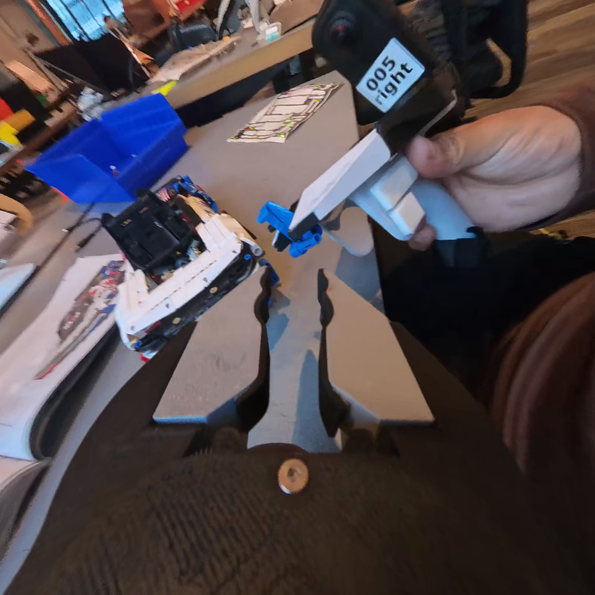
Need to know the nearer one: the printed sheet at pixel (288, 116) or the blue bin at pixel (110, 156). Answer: The printed sheet is nearer.
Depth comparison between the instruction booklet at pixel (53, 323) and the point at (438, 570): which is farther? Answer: The instruction booklet at pixel (53, 323) is the farther one.
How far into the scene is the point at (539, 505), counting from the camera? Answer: Its depth is about 12.7 cm.
